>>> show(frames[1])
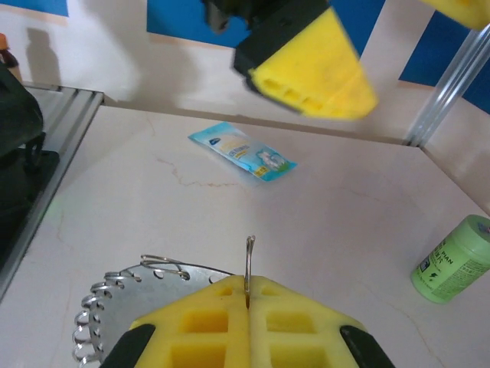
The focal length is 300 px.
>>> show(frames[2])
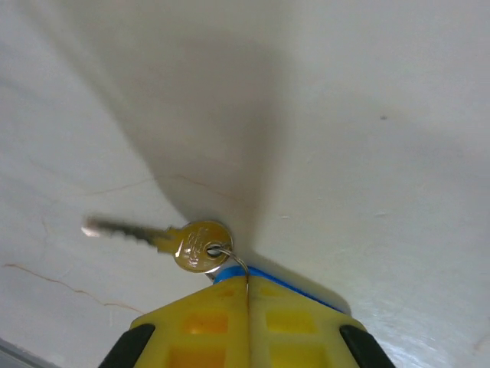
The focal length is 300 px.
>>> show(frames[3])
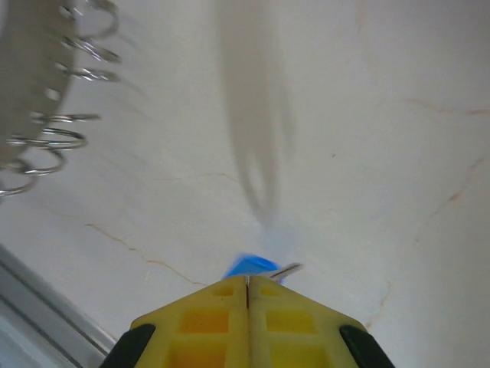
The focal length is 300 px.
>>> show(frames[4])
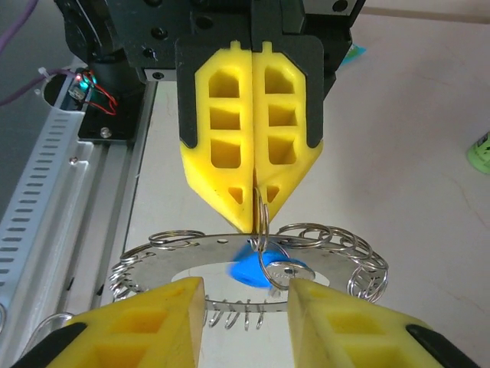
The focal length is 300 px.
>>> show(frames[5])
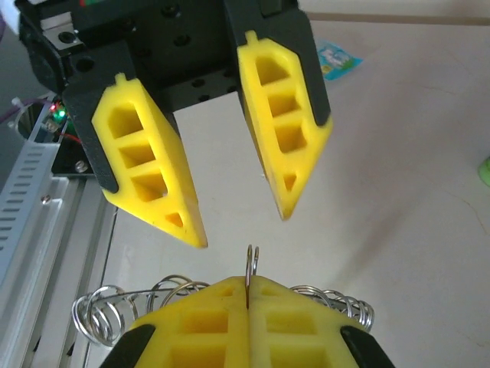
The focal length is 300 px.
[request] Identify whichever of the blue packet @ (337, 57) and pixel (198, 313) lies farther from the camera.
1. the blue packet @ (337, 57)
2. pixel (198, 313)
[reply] 1. the blue packet @ (337, 57)
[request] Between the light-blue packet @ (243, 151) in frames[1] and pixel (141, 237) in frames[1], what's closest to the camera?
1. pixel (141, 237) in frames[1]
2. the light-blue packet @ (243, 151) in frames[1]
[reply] 1. pixel (141, 237) in frames[1]
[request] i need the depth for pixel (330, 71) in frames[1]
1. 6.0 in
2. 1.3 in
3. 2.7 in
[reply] 1. 6.0 in
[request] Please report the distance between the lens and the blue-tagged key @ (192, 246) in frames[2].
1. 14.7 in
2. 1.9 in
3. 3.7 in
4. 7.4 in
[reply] 3. 3.7 in
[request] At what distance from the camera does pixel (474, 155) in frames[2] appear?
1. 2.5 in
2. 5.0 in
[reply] 1. 2.5 in
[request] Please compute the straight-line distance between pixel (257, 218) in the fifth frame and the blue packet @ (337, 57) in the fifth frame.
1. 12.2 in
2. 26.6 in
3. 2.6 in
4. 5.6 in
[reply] 1. 12.2 in
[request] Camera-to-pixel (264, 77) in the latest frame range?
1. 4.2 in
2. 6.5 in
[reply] 1. 4.2 in
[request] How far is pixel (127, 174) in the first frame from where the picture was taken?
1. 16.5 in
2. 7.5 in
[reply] 1. 16.5 in
